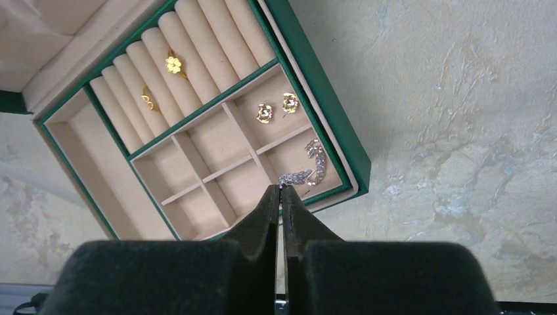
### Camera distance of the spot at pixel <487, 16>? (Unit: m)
Roughly 0.176m

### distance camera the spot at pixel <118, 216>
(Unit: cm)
Roughly 26.1cm

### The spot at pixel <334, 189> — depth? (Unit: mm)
Roughly 178mm

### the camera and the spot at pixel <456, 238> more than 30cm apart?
No

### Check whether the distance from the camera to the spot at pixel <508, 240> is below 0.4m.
Yes

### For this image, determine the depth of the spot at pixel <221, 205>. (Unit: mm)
Roughly 216mm

